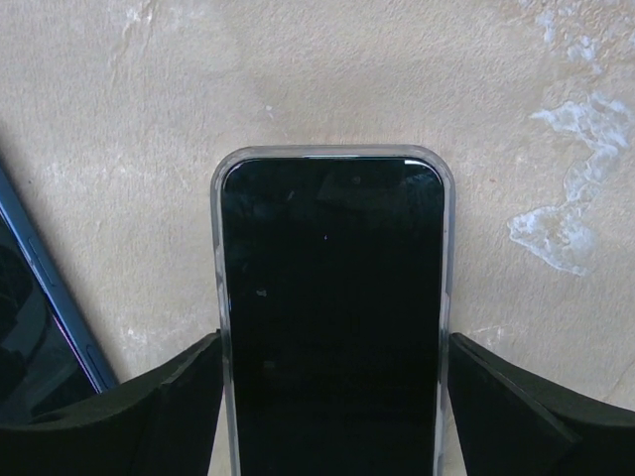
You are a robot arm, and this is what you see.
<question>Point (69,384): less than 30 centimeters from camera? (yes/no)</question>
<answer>Yes</answer>
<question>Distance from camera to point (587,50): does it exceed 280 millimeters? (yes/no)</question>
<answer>No</answer>
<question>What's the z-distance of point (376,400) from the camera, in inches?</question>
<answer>5.6 inches</answer>
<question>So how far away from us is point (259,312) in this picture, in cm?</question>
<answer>14.0 centimeters</answer>
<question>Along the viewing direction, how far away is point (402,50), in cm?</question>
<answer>13.5 centimeters</answer>
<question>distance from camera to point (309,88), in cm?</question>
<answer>13.9 centimeters</answer>
